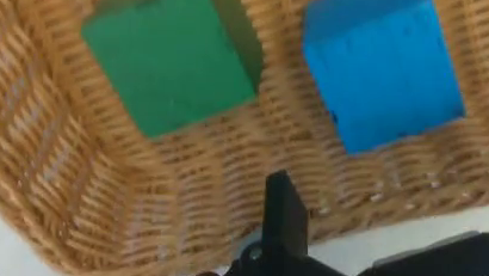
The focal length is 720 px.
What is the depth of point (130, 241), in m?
0.344
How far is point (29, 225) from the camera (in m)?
0.319
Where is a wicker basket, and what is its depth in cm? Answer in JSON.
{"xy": [121, 208], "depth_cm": 35.3}
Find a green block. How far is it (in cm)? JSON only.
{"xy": [173, 41], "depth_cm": 26.3}
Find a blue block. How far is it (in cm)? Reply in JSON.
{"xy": [377, 57], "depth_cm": 26.7}
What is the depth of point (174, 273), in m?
0.334
